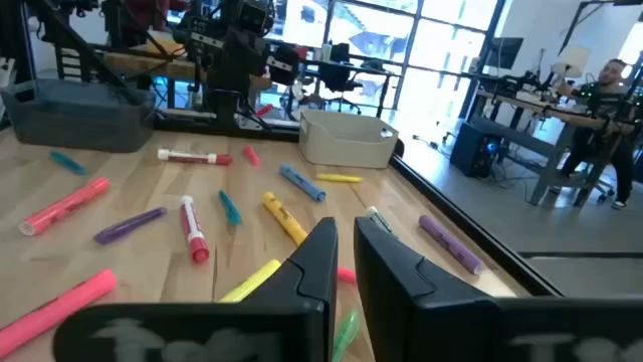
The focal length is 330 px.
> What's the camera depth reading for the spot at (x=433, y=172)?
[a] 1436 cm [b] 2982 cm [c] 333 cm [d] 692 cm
[c]
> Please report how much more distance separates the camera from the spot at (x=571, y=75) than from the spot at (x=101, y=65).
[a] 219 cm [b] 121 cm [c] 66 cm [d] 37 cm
[a]
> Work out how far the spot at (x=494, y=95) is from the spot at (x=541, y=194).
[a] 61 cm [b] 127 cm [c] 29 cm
[b]
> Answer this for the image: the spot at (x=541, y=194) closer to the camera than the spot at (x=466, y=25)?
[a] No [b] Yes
[b]
